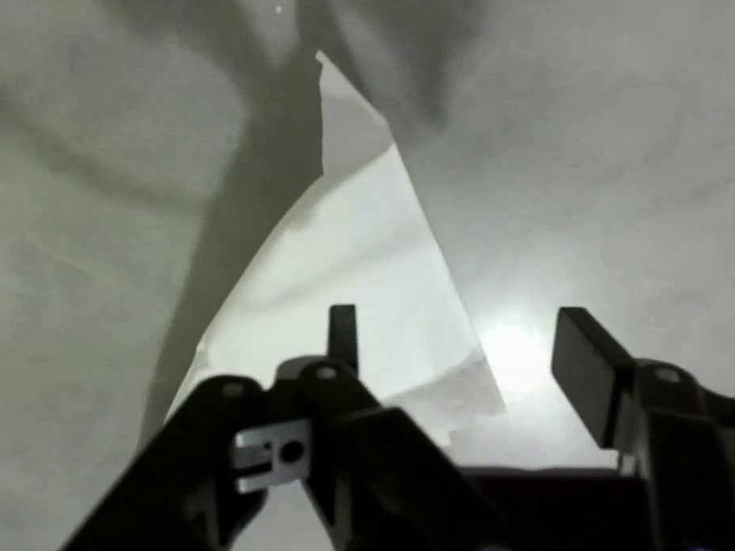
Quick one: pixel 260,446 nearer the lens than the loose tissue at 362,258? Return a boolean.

true

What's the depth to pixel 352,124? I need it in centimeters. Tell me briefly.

Looks like 23.0 cm.

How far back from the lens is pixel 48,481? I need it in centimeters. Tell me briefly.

Depth: 30.5 cm.

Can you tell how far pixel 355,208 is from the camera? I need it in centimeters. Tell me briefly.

24.0 cm.

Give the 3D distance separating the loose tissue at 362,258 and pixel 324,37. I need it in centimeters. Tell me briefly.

Estimated: 8.8 cm.

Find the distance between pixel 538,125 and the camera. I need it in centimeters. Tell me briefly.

Close to 23.2 cm.

